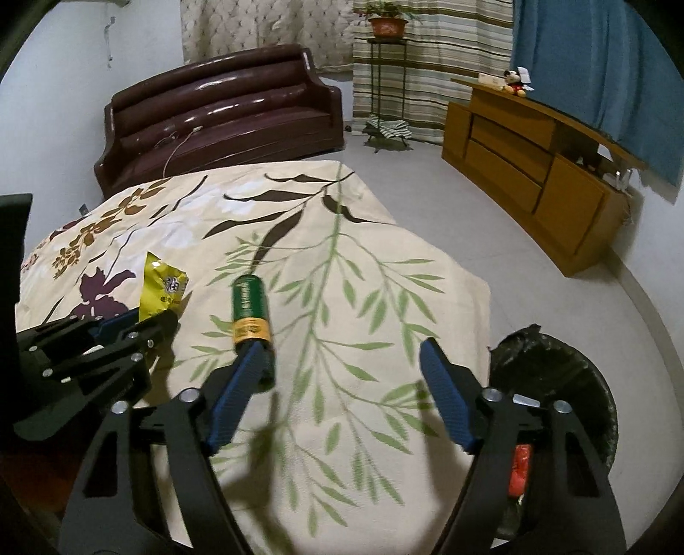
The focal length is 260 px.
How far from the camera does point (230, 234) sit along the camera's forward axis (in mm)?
233

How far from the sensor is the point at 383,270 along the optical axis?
193 millimetres

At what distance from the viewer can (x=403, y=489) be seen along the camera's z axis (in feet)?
0.307

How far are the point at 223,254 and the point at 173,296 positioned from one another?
66 mm

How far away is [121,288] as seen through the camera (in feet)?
0.616

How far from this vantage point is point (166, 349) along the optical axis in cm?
15.1

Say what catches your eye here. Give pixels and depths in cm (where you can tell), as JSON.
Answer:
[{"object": "green bottle", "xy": [250, 311], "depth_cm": 15.1}, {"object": "black-lined bin", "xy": [568, 376]}]

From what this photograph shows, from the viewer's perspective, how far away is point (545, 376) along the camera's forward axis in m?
0.253

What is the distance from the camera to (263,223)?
0.253 meters

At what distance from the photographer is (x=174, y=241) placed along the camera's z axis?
0.764ft

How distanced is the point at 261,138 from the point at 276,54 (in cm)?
98.4

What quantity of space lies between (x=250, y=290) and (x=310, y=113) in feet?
6.447

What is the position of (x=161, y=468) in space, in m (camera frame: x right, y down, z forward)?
(-0.104, 0.110, 0.094)

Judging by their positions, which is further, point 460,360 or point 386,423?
point 460,360

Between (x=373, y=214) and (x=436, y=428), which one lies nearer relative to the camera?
(x=436, y=428)

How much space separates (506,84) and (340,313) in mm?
1799

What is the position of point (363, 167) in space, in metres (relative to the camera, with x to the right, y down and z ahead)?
(0.146, -0.752, 1.716)

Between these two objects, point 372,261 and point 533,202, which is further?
point 533,202
